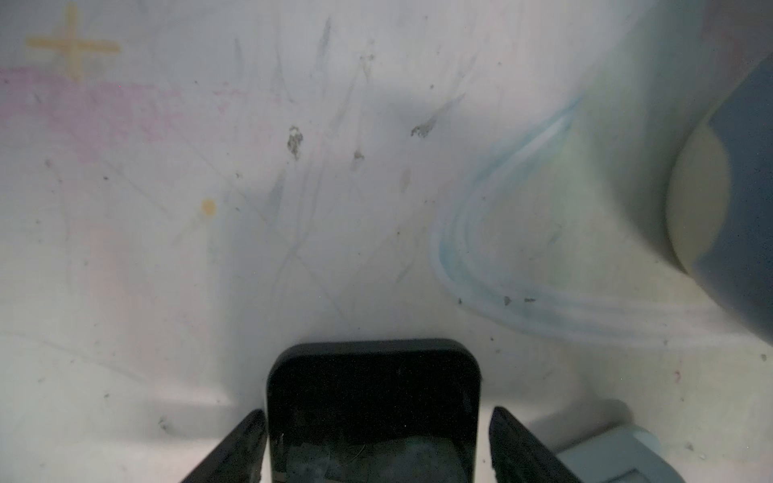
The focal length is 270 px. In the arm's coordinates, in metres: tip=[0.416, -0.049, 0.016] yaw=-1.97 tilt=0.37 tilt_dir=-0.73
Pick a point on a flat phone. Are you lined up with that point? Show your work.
Flat phone: at (373, 376)
Going straight down, the gripper lands at: (373, 421)
Offset right in the picture ≈ -0.001 m
Offset up in the picture ≈ 0.016 m
Picture right, in the arm's axes = (cos(yaw), sin(yaw)) = (cos(-1.97), sin(-1.97)) = (-0.389, -0.921)
Picture up, in the arm's axes = (-sin(yaw), cos(yaw)) = (0.921, -0.389)
Move = offset right * picture right + offset up * picture up = -0.001 * (-0.389, -0.921) + 0.016 * (0.921, -0.389) = (0.015, -0.005) m
Goal = tip + move = (0.416, -0.049) + (0.015, -0.005) = (0.431, -0.054) m
Distance to move = sqrt(0.015^2 + (-0.005)^2) = 0.016 m
Lined up (within 0.02 m)? 0.016 < 0.02, so yes
